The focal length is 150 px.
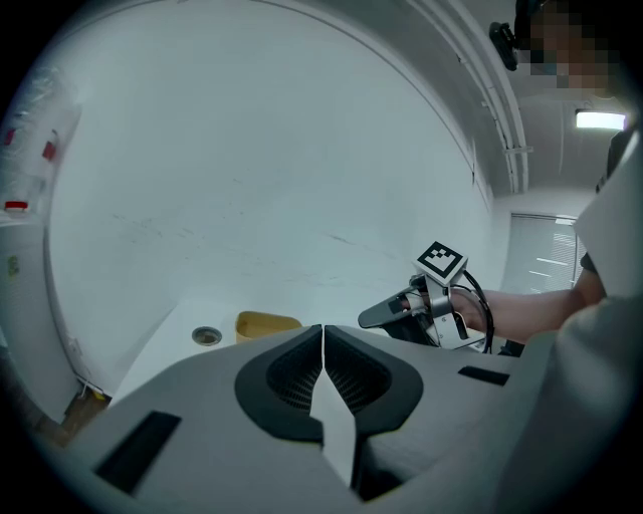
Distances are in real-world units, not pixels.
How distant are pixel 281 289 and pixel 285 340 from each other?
390mm

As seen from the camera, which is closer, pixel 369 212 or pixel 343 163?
pixel 343 163

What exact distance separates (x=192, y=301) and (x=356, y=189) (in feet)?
2.083

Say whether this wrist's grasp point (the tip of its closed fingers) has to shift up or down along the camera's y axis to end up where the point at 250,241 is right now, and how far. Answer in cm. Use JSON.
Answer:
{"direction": "up", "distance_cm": 9.5}

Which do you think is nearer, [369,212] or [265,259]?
[265,259]

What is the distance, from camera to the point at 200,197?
1.054 ft

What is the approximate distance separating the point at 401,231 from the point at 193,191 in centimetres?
77.3

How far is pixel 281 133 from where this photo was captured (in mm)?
372

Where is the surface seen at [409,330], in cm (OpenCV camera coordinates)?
(14.7, 12.7, 22.2)

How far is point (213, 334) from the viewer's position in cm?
29.1

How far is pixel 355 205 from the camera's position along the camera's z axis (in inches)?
20.22

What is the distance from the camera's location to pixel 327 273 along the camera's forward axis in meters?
0.512

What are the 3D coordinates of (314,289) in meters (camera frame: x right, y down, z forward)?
(-0.026, 0.113, 0.503)

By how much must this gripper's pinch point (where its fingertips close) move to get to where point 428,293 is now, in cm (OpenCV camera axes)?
(14.3, 0.0, 7.9)

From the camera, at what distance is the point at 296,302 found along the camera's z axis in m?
0.483

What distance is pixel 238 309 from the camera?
0.408 m

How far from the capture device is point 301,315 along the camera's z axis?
499 millimetres

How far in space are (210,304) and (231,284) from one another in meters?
0.091

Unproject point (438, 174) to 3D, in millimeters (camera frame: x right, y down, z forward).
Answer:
(714, -508, 735)

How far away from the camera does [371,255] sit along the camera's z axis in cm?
58.2

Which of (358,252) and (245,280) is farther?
(358,252)

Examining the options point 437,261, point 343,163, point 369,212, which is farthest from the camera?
point 369,212

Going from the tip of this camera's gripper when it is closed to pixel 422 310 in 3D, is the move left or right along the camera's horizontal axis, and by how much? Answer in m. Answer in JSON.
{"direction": "right", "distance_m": 0.146}

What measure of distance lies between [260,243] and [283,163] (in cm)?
24.4

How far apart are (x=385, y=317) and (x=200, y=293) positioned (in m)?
0.466

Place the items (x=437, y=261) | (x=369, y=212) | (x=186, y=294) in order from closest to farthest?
(x=437, y=261)
(x=186, y=294)
(x=369, y=212)

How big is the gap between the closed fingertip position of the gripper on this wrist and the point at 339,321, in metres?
0.507
